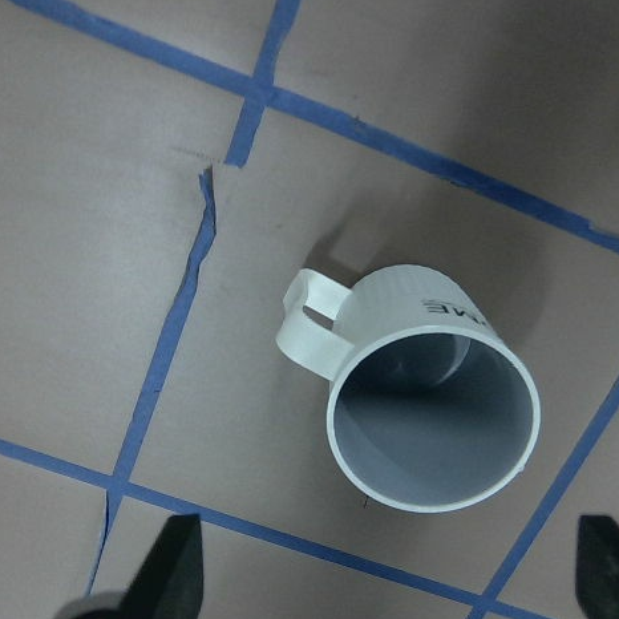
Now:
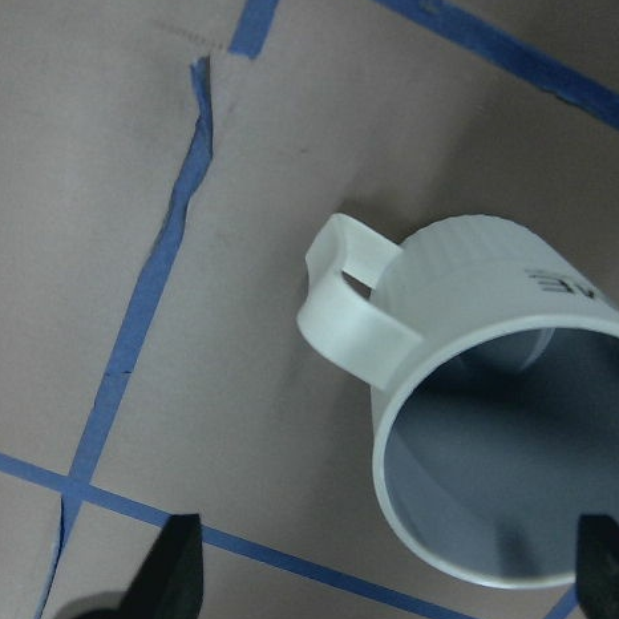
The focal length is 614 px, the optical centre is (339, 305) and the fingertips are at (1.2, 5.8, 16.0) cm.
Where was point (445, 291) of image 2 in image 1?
[373, 312]
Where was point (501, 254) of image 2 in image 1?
[410, 290]
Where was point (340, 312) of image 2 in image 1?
[302, 333]
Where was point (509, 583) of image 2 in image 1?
[423, 508]
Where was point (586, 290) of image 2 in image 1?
[460, 311]
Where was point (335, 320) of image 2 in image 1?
[299, 338]
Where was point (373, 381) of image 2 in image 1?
[325, 376]
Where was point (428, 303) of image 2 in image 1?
[362, 320]
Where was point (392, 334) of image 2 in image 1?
[336, 344]
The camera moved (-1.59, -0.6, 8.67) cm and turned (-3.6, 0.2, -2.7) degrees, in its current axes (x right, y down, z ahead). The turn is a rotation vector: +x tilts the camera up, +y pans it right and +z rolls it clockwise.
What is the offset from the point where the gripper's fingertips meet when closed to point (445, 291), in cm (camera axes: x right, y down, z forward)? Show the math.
Match in image 1: (373, 312)
Lens distortion: small
With the camera's turn undone = (373, 312) rotated by (3.6, -0.2, 2.7) degrees = (371, 275)
Disparity in x = 371 - 445 = -74 px
Pixels from centre = 371 - 339 = 32 px
Depth = (focal length * move right - pixels from centre * move ahead) / disparity = (614 * (-1.59) - 32 * 8.67) / (-74) = (-976.26 - 277.44) / (-74) = -1253.7 / (-74) = 16.9 cm
Right of the camera = (x - centre x) * depth / focal length = (445 - 339) * 16.9 / 614 = 2.9 cm
Down from the camera = (y - centre y) * depth / focal length = (291 - 305) * 16.9 / 614 = -0.4 cm
From the fingertips = (right, down, depth) - fingertips = (2.9, -0.4, 16.9) - (1.2, 5.8, 16.0) = (1.7, -6.2, 0.9) cm
Would the fingertips close on that exact spot? no
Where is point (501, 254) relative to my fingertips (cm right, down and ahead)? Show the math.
Match in image 1: (410, 290)
Lens distortion: small
With the camera's turn undone = (410, 290) rotated by (3.6, -0.2, 2.7) degrees = (410, 255)
Disparity in x = 410 - 501 = -91 px
Pixels from centre = 410 - 339 = 71 px
Depth = (focal length * move right - pixels from centre * move ahead) / disparity = (614 * (-1.59) - 71 * 8.67) / (-91) = (-976.26 - 615.57) / (-91) = -1591.83 / (-91) = 17.5 cm
Right of the camera = (x - centre x) * depth / focal length = (501 - 339) * 17.5 / 614 = 4.6 cm
Down from the camera = (y - centre y) * depth / focal length = (254 - 305) * 17.5 / 614 = -1.5 cm
From the fingertips = (right, down, depth) - fingertips = (4.6, -1.5, 17.5) - (1.2, 5.8, 16.0) = (3.4, -7.3, 1.5) cm
Would the fingertips close on that exact spot? no
